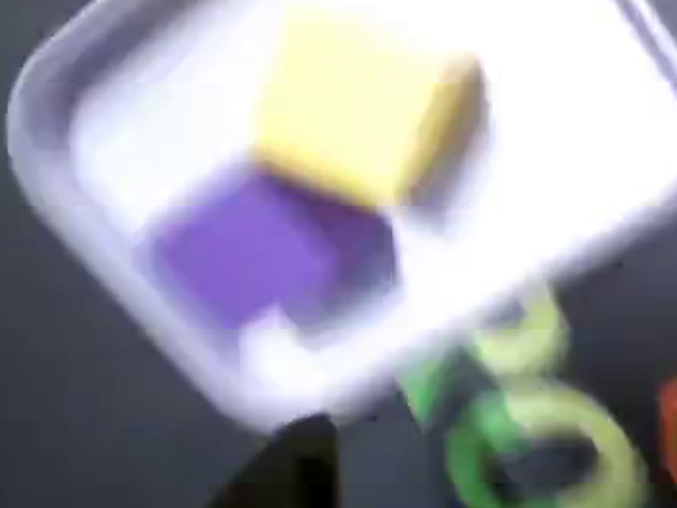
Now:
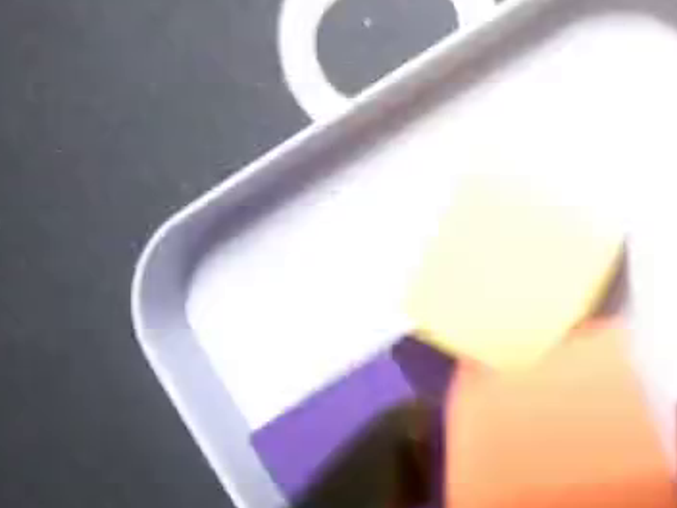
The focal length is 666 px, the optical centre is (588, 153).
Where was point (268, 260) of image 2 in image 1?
[133, 94]
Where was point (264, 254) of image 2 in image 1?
[129, 88]
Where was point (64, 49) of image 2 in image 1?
out of view
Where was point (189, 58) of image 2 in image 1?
out of view
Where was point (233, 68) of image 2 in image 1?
out of view
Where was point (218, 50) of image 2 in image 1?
out of view
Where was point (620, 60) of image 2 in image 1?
out of view
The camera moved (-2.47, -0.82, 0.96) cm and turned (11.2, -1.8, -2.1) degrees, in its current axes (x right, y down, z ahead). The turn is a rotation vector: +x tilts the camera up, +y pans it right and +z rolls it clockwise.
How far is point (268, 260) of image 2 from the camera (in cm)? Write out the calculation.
Match in image 1: (133, 94)
Lens distortion: small
Corrected for the turn = (133, 94) rotated by (-11.2, 1.8, 2.1) degrees = (163, 208)
Disparity in x = 163 − 268 = -105 px
Pixels from centre = 163 − 588 = -425 px
Depth = (focal length × move right − pixels from centre × move ahead) / disparity = (666 × (-2.47) − (-425) × 0.96) / (-105) = (-1645.02 − (-408)) / (-105) = -1237.02 / (-105) = 11.8 cm
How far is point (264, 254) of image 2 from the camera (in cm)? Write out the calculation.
Match in image 1: (129, 88)
Lens distortion: small
Corrected for the turn = (129, 88) rotated by (-11.2, 1.8, 2.1) degrees = (160, 203)
Disparity in x = 160 − 264 = -104 px
Pixels from centre = 160 − 588 = -428 px
Depth = (focal length × move right − pixels from centre × move ahead) / disparity = (666 × (-2.47) − (-428) × 0.96) / (-104) = (-1645.02 − (-410.88)) / (-104) = -1234.14 / (-104) = 11.9 cm
